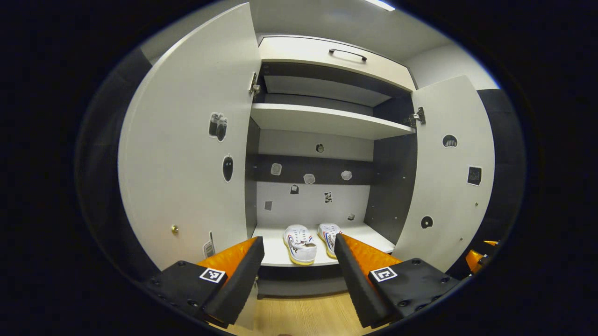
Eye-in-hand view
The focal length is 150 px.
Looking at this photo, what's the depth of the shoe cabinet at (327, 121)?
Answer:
44.6 cm
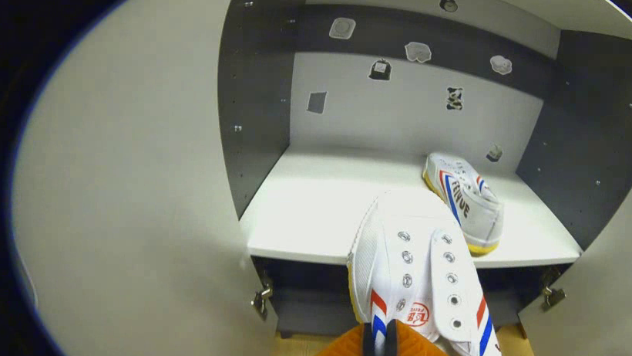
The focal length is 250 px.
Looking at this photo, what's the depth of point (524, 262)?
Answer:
21.2 cm
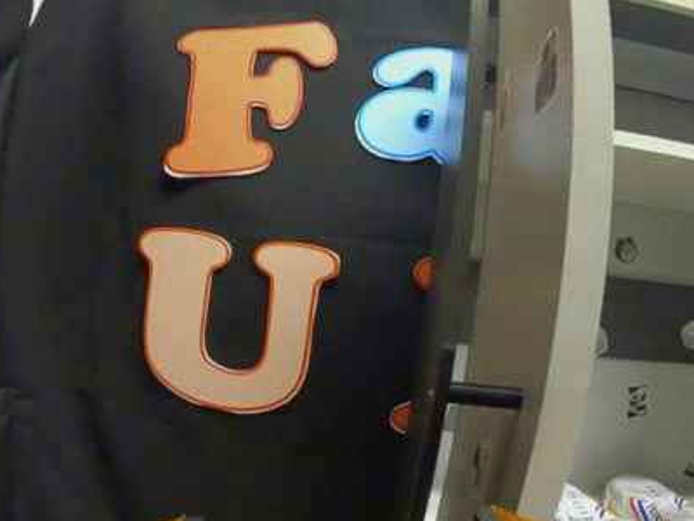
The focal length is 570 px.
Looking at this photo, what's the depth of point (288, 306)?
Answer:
88.0 cm
